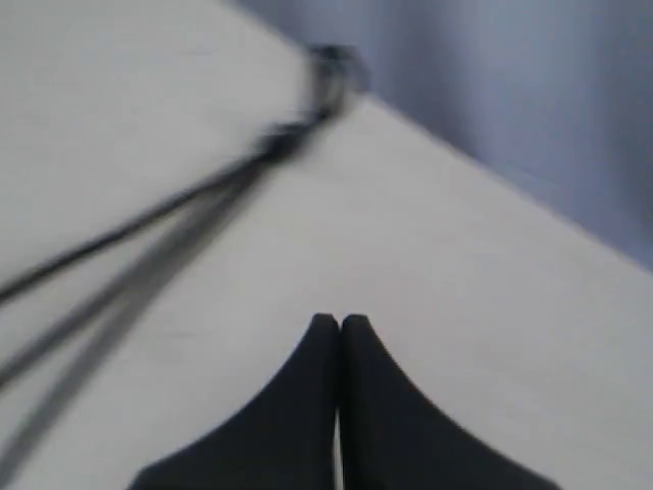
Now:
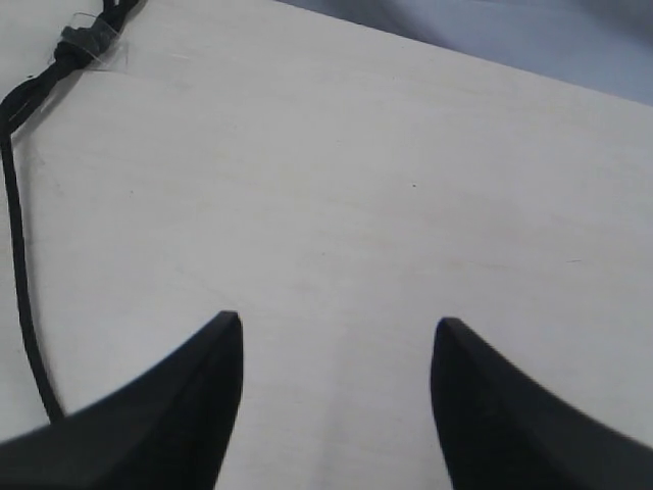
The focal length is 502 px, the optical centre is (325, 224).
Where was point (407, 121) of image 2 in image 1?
[554, 289]
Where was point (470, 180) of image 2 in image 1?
[617, 365]
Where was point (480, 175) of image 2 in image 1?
[624, 362]
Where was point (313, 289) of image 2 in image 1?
hidden
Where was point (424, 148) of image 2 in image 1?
[572, 321]
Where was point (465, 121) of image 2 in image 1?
[605, 303]
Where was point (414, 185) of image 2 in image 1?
[567, 358]
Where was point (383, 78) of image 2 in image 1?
[529, 239]
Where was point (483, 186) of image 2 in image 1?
[628, 375]
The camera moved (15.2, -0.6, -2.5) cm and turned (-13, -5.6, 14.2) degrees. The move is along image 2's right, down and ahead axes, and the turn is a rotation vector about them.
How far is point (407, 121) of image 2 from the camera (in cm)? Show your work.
Match in image 1: (554, 289)
Lens distortion: small
With the camera's turn undone = (554, 289) rotated by (13, 5.6, -14.2) degrees = (614, 108)
Parallax in x = 614 − 407 = 207 px
Pixels from centre = 614 − 325 = 289 px
Depth = (focal length × move right − pixels from centre × move ahead) ÷ parallax = (502 × 15.2 − 289 × (-2.5)) ÷ 207 = (7630.4 − (-722.5)) ÷ 207 = 8352.9 ÷ 207 = 40.4 cm
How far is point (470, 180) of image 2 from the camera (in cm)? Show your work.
Match in image 1: (617, 365)
Lens distortion: small
With the camera's turn undone = (617, 365) rotated by (13, 5.6, -14.2) degrees = (692, 169)
Parallax in x = 692 − 470 = 222 px
Pixels from centre = 692 − 325 = 367 px
Depth = (focal length × move right − pixels from centre × move ahead) ÷ parallax = (502 × 15.2 − 367 × (-2.5)) ÷ 222 = (7630.4 − (-917.5)) ÷ 222 = 8547.9 ÷ 222 = 38.5 cm
